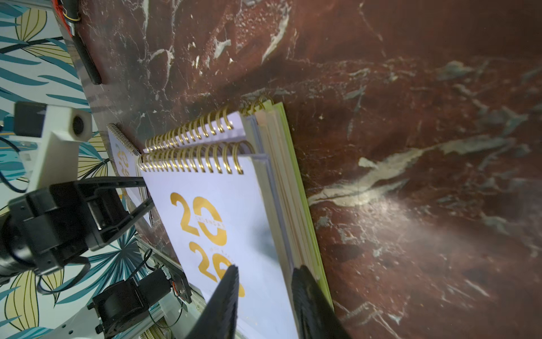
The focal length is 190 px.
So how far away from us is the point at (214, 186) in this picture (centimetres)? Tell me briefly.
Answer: 11.8 centimetres from the camera.
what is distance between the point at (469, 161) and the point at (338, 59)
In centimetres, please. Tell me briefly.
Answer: Looks like 8.1 centimetres.
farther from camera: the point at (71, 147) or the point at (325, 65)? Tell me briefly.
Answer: The point at (71, 147) is more distant.
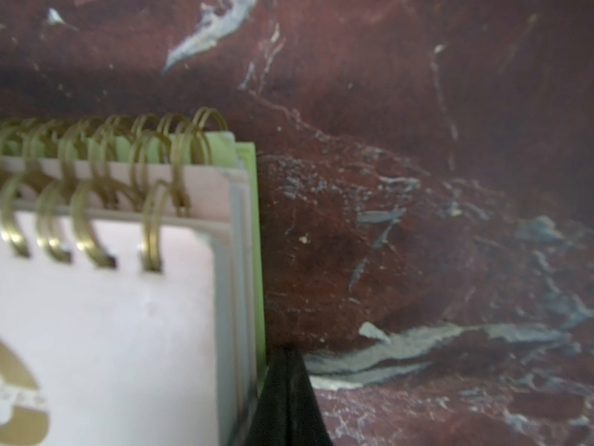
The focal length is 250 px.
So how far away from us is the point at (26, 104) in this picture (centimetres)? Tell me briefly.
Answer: 7.7 centimetres from the camera.
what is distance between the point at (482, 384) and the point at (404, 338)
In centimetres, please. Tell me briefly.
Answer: Looks like 3.1 centimetres.
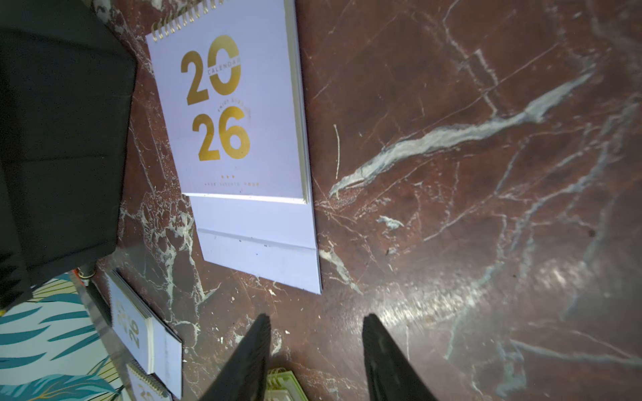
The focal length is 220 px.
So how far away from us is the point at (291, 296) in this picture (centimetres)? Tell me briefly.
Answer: 20.9 centimetres from the camera.
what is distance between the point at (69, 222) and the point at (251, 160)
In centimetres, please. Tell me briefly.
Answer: Looks like 30.7 centimetres.
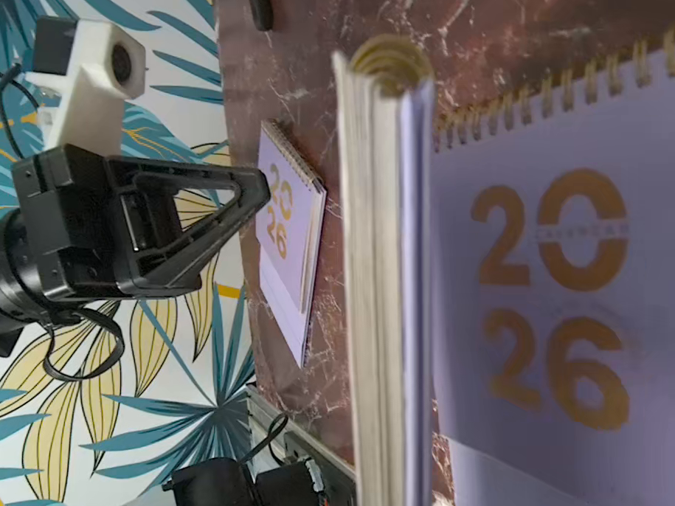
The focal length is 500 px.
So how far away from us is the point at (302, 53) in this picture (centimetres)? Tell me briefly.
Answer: 48.9 centimetres from the camera.
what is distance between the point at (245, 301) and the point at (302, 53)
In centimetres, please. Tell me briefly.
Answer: Looks like 43.7 centimetres.
